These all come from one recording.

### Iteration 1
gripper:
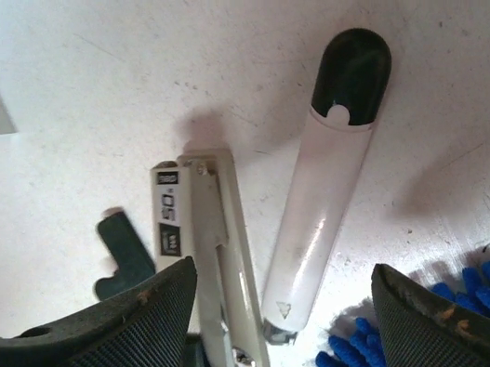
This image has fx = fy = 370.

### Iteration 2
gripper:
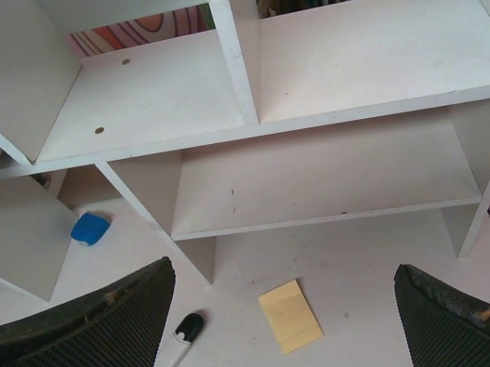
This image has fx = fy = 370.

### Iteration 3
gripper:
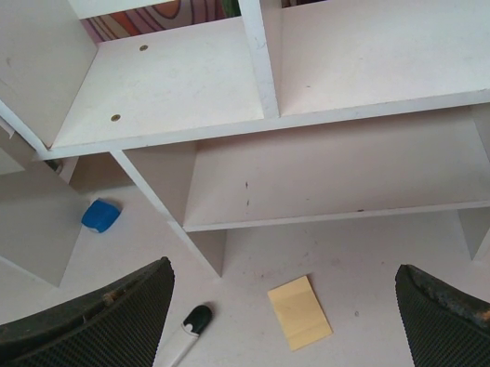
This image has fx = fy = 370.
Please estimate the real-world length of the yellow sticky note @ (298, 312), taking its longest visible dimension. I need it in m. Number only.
0.078

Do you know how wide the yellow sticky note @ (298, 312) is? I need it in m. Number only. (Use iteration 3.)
0.052

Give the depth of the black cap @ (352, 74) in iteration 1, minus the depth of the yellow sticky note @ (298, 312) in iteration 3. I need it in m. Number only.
-0.293

